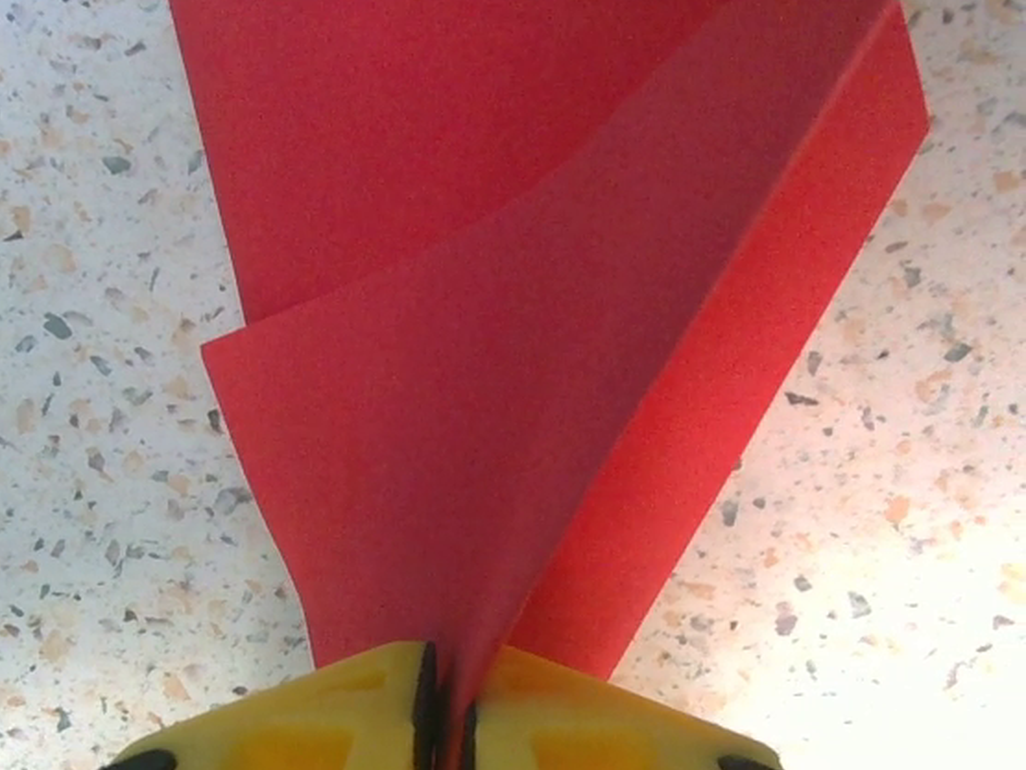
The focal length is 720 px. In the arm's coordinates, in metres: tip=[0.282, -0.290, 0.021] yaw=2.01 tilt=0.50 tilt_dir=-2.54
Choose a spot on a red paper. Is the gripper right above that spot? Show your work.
Red paper: pixel (491, 183)
Spot straight below the gripper: (445, 678)
Offset right in the picture ~ 0.006 m
Offset up in the picture ~ 0.067 m
Picture right, in the arm's axes = (cos(yaw), sin(yaw)) = (cos(2.01), sin(2.01)) = (-0.425, 0.905)
Picture up, in the arm's axes = (-sin(yaw), cos(yaw)) = (-0.905, -0.425)
Move = offset right * picture right + offset up * picture up = 0.006 * (-0.425, 0.905) + 0.067 * (-0.905, -0.425) = (-0.063, -0.023) m
New position = tip + move = (0.282, -0.290) + (-0.063, -0.023) = (0.219, -0.313) m
Length of the move = sqrt((-0.063)**2 + (-0.023)**2) = 0.067 m
Lined up (within 0.02 m)? 0.067 >= 0.02, so no
